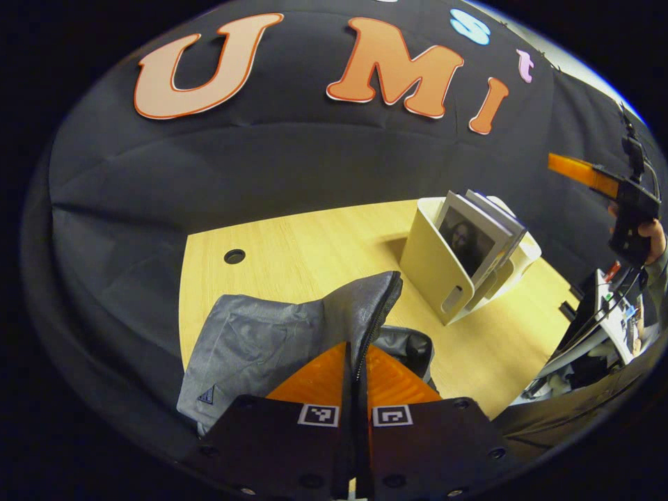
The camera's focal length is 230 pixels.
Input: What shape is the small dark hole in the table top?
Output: The hole is round.
Input: Please tell me the depth of the spot at (209, 151) as seen from the camera. Answer in a sentence.
Output: From the viewpoint of this photo, the spot at (209, 151) is 40.8cm away.
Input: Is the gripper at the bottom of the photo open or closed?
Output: Nearly closed, with grey material between its fingers.
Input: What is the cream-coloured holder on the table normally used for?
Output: It is normally used to hold magazines, books or papers upright.
